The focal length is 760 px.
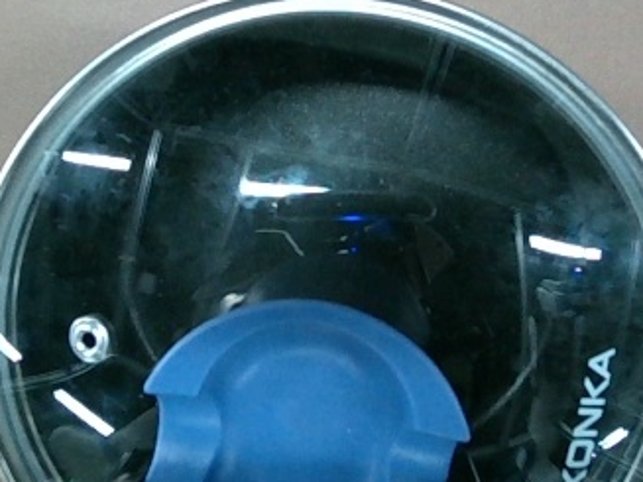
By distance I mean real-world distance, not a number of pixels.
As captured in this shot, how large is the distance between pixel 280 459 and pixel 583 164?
9.6 centimetres

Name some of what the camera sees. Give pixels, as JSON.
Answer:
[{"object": "glass lid", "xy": [335, 292]}]

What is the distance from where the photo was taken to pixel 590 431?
0.599 feet

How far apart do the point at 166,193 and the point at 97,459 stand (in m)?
0.07

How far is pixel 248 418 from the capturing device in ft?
0.47

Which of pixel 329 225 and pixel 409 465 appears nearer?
pixel 409 465

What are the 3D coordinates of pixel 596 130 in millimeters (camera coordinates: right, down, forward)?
(63, -25, 170)

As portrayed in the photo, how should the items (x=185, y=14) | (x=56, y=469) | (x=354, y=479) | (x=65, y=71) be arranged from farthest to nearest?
(x=65, y=71) > (x=56, y=469) > (x=185, y=14) > (x=354, y=479)

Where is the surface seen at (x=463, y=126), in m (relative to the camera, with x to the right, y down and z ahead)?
(0.034, -0.028, 0.183)

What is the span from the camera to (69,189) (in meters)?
0.19

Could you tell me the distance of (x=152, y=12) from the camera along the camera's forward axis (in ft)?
0.81

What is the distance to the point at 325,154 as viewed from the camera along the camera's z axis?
187 mm

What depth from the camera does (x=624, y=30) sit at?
0.24 meters

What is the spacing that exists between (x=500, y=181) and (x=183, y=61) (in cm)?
8.1

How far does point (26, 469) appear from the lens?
201mm

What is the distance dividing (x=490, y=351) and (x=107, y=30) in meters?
0.16

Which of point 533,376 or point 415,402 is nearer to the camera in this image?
point 415,402

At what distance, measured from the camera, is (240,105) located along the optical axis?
0.604 ft
